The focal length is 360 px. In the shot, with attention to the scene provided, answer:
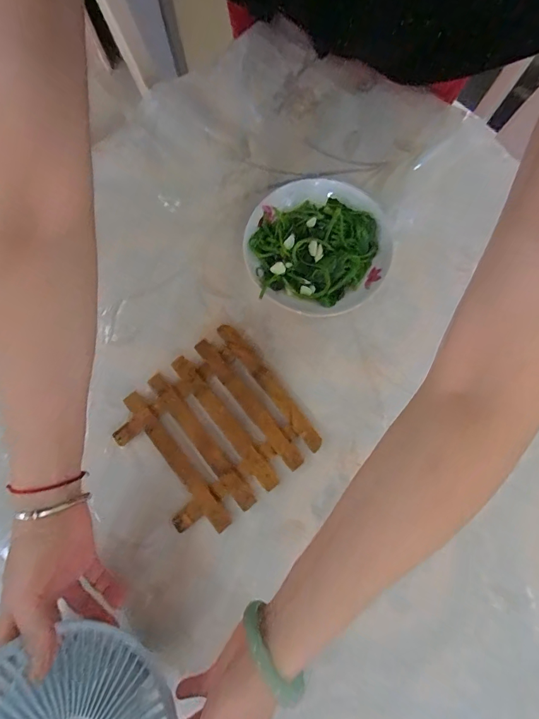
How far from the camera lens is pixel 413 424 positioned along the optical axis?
0.254 metres

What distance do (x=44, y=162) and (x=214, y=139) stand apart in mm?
308

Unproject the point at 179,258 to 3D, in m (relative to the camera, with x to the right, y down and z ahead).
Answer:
(-0.114, -0.128, 0.459)

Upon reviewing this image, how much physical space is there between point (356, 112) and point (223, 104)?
0.180 m

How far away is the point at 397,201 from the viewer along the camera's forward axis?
0.458m

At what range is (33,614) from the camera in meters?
0.269

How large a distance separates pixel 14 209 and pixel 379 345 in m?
0.368

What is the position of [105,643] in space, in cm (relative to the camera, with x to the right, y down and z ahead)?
(-14.5, 25.0, 31.8)

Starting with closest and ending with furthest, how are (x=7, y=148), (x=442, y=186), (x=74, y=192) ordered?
(x=7, y=148) < (x=74, y=192) < (x=442, y=186)

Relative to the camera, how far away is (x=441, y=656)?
0.363 m

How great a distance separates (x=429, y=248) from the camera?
1.494ft

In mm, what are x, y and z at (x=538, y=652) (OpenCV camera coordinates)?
(273, 297, 366)

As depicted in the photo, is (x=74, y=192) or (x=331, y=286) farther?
(x=331, y=286)

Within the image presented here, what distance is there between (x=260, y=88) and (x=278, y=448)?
18.95 inches

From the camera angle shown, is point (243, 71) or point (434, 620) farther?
point (243, 71)

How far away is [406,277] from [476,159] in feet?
0.632

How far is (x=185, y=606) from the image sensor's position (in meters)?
0.373

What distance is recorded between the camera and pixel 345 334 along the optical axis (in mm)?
432

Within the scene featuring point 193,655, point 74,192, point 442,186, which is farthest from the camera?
point 442,186

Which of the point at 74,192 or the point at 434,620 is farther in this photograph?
the point at 434,620

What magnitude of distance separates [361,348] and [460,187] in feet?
0.843

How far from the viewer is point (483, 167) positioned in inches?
18.76

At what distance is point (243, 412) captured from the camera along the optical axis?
40.0 centimetres
